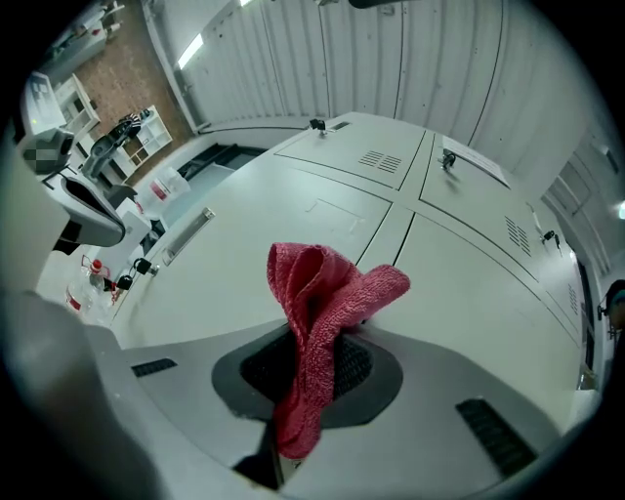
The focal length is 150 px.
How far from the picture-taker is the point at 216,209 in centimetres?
20.7

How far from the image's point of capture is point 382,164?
0.220 meters

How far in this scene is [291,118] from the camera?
1609 mm

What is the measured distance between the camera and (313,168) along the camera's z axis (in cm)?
23.0

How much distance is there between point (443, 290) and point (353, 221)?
0.119 m

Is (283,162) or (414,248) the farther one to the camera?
(283,162)

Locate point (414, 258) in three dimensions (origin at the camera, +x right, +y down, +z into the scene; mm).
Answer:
(103, 13, 130)

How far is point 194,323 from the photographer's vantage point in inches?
4.69

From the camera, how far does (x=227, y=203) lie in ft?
0.690

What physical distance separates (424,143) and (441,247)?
326mm

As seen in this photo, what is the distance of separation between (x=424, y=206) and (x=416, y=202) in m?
0.012

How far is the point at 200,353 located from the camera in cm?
11.6

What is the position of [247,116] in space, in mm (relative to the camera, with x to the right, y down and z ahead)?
(-1144, -2300, 1982)

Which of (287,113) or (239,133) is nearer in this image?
(287,113)

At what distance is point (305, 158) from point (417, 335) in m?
0.303

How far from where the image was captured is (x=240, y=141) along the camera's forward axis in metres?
2.230

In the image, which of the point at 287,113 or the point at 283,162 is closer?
the point at 283,162
